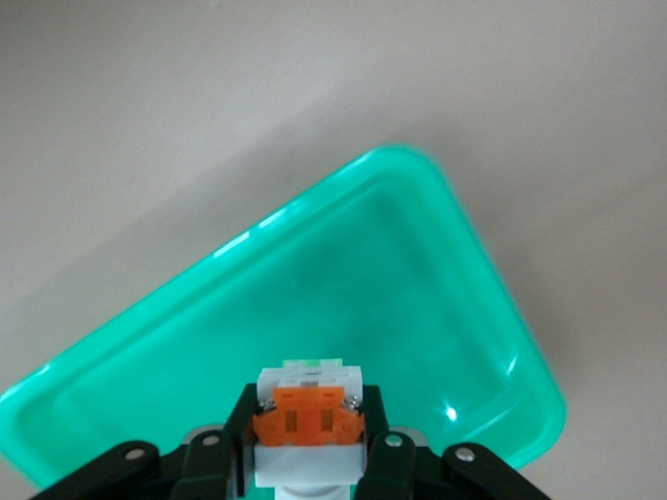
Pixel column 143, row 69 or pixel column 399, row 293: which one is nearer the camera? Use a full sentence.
Of the two, pixel column 143, row 69 and pixel column 399, row 293, the one nearest the camera is pixel column 143, row 69.
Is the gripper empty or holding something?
The gripper is holding a small plastic part.
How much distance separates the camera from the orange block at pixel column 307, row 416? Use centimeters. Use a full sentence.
The scene depth at the orange block at pixel column 307, row 416 is 12.6 centimeters.
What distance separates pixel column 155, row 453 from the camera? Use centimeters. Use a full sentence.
The scene depth at pixel column 155, row 453 is 11.1 centimeters.
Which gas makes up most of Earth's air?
Nitrogen
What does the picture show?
A black gripper holds a small orange and white plastic part over a shiny green tray on a plain pale surface.
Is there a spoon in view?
No, there is no spoon in view.
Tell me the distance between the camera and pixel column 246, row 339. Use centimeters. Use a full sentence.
Pixel column 246, row 339 sits 29.0 centimeters from the camera.
